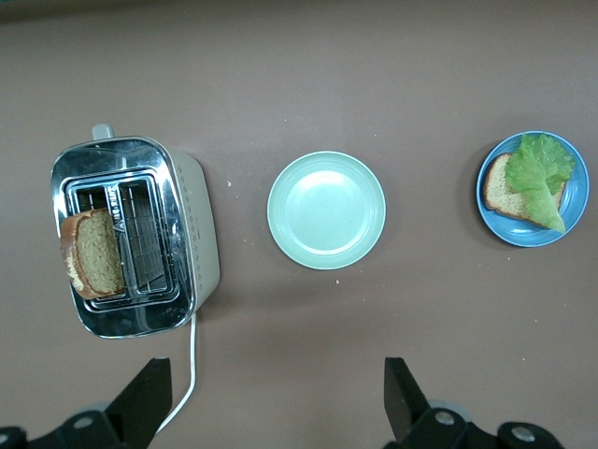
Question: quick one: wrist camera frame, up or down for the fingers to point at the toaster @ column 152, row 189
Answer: up

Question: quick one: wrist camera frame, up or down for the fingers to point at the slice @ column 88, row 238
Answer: up

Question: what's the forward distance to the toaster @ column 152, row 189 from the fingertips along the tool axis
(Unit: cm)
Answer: 27.9 centimeters

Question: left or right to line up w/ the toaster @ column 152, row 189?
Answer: left

